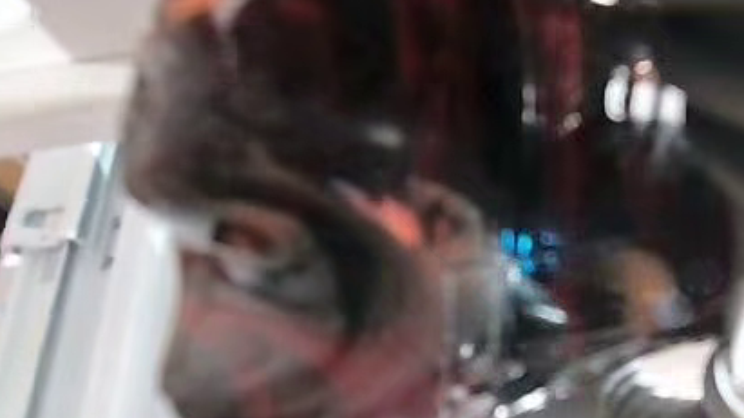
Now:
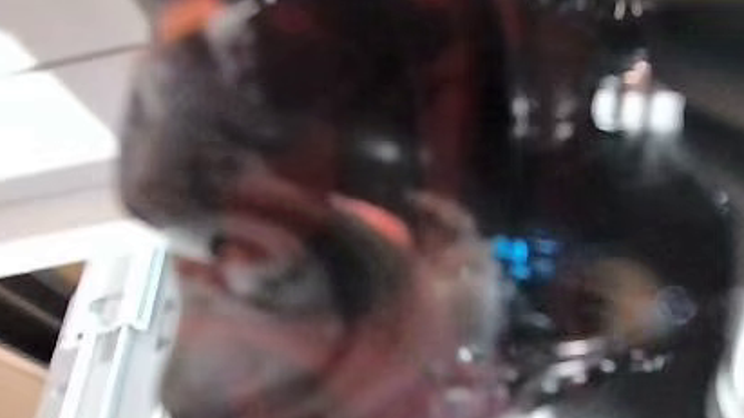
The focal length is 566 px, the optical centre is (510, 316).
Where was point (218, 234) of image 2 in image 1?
moved
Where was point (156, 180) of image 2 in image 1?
moved
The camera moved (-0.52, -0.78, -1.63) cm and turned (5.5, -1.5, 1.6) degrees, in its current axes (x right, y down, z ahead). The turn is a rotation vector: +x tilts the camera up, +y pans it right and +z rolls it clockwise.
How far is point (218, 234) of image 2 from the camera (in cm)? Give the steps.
Same point in image 1: it moved, so can't triangulate
Depth by eye ≈ 8.7 cm
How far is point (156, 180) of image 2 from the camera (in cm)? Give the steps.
Same point in image 1: it moved, so can't triangulate
Depth by eye ≈ 8.7 cm
